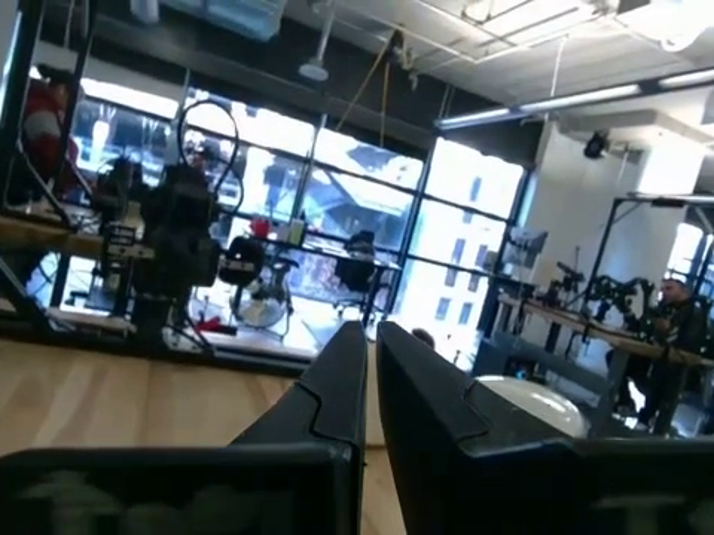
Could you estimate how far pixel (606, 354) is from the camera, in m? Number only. 3.510
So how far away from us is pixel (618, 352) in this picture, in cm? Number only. 306.0
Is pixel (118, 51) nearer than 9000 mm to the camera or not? yes
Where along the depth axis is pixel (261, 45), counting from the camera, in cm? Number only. 432.6
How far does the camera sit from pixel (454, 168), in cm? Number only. 530.9
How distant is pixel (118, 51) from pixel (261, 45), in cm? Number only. 122.4
